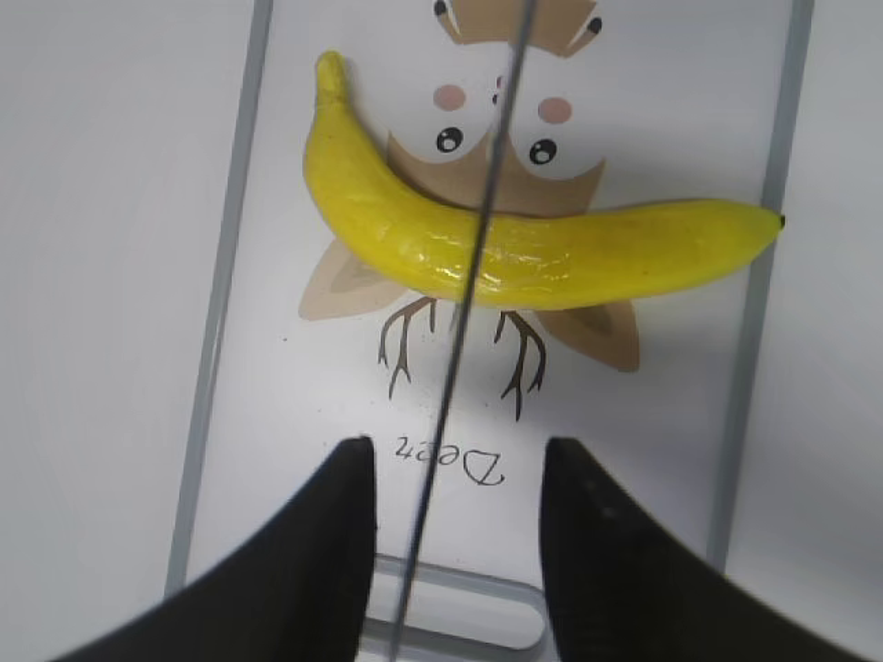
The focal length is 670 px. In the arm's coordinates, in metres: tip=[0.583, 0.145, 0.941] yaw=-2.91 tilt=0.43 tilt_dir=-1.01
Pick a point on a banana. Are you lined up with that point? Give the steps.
Banana: pixel (593, 258)
Spot straight below the gripper: (509, 407)
Offset right in the image ≈ 0.031 m
Offset up in the image ≈ 0.056 m
Image right, in the arm's axes = (cos(yaw), sin(yaw)) = (cos(-2.91), sin(-2.91)) = (-0.973, -0.230)
Image up, in the arm's axes = (-sin(yaw), cos(yaw)) = (0.230, -0.973)
Move = offset right * image right + offset up * image up = 0.031 * (-0.973, -0.230) + 0.056 * (0.230, -0.973) = (-0.017, -0.062) m
New position = tip + move = (0.583, 0.145) + (-0.017, -0.062) = (0.566, 0.083) m
Distance to move = sqrt((-0.017)^2 + (-0.062)^2) = 0.064 m
Lined up (within 0.02 m)? 0.064 >= 0.02, so no
